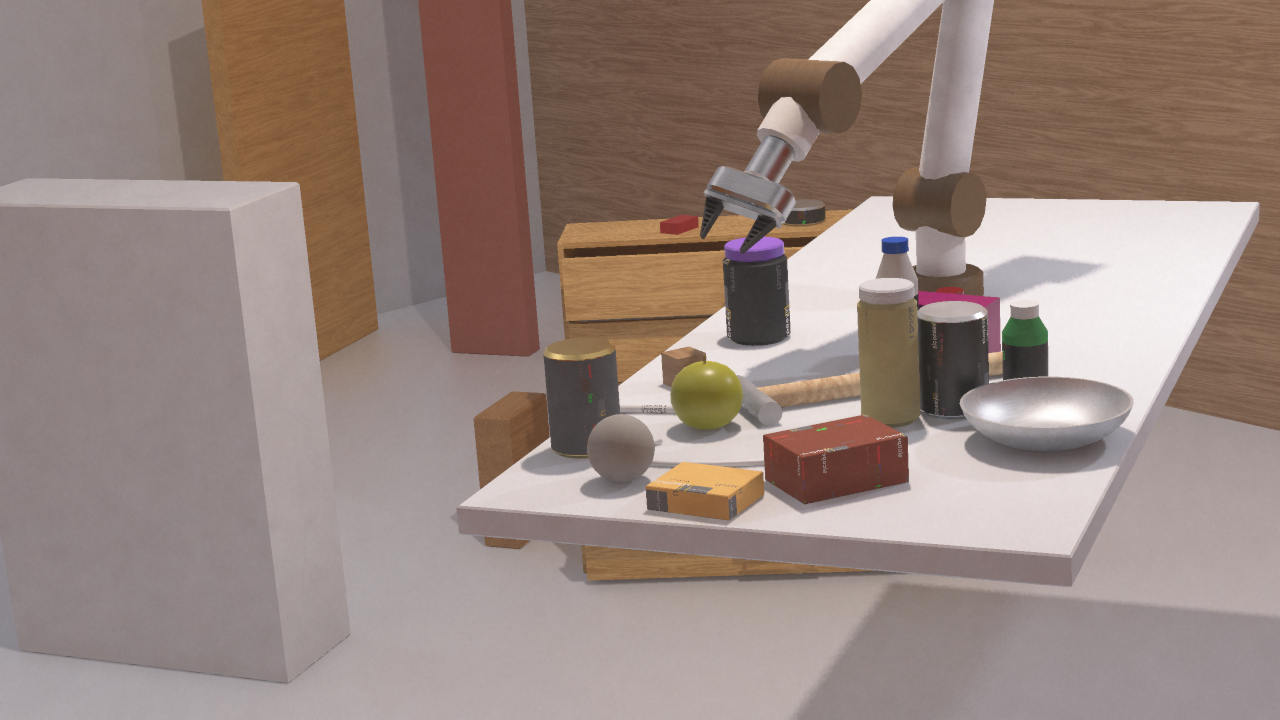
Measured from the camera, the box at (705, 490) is 1.9m away.
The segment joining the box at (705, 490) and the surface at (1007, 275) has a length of 0.9m.
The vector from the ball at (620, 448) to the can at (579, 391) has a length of 0.1m.
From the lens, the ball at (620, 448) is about 2.0m away.
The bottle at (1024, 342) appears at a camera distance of 2.2m.
